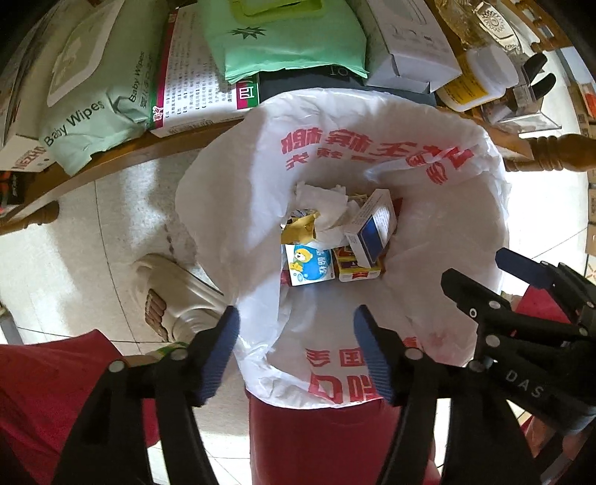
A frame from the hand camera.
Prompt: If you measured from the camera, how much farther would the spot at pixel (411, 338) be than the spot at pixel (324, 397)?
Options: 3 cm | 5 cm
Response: 5 cm

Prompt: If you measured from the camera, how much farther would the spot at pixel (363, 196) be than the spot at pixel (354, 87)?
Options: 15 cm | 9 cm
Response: 15 cm

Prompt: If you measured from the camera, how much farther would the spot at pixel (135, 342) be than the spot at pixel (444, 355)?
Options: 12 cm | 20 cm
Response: 20 cm

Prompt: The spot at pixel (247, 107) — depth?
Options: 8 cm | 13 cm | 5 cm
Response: 13 cm

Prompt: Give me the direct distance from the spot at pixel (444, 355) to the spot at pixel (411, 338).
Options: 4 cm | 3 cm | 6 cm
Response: 4 cm

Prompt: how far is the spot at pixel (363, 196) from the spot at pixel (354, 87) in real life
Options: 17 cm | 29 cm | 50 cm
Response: 17 cm

